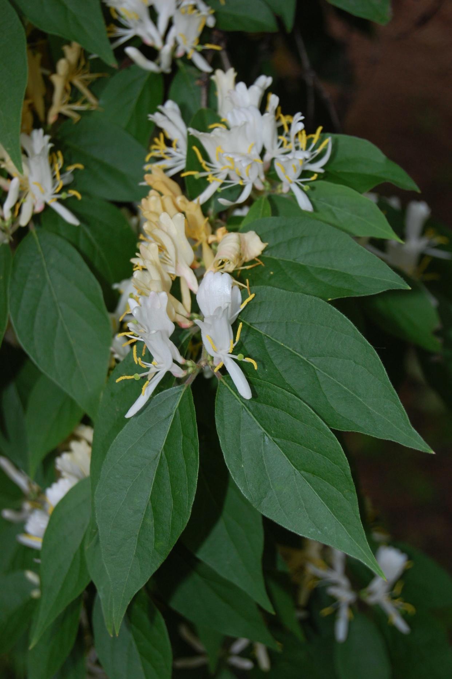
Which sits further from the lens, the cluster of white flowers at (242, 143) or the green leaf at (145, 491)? the cluster of white flowers
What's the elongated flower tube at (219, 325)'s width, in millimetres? 14mm
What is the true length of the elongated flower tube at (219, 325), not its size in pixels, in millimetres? 30mm
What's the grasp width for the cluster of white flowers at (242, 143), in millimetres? 50mm
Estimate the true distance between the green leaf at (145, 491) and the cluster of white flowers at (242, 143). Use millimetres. 100mm
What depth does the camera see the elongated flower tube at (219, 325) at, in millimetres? 215mm
